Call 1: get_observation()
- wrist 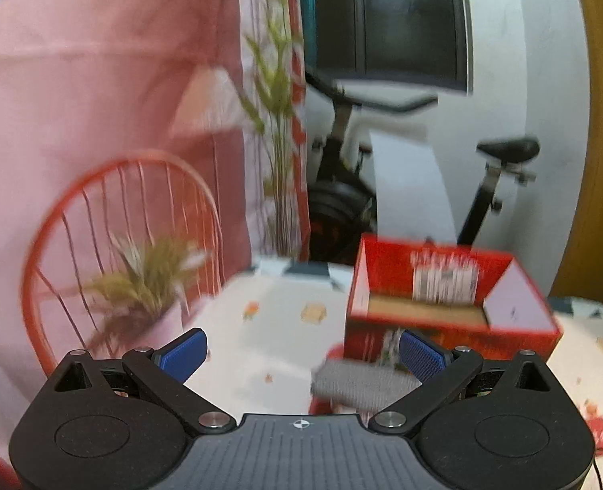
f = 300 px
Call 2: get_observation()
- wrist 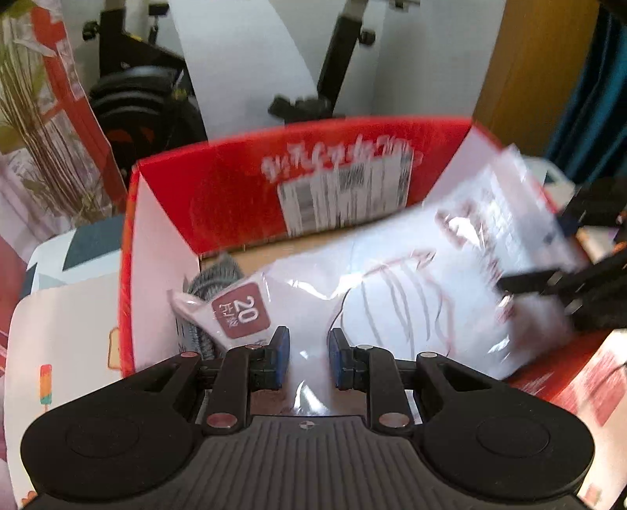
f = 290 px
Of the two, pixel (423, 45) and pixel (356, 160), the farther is pixel (423, 45).
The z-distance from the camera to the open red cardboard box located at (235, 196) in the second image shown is 23.0cm.
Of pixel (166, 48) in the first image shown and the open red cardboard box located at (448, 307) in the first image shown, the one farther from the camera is the open red cardboard box located at (448, 307) in the first image shown.
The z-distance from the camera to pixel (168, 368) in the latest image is 8.1cm.
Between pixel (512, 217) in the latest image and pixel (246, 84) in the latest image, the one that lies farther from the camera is pixel (246, 84) in the latest image.
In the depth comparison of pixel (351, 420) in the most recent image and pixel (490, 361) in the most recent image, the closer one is pixel (351, 420) in the most recent image.
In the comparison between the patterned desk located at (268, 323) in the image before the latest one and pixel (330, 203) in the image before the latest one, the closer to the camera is the patterned desk located at (268, 323) in the image before the latest one.
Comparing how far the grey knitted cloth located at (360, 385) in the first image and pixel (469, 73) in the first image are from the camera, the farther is pixel (469, 73) in the first image.
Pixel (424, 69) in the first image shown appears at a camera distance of 117.1cm.
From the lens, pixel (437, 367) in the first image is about 9.3cm away.
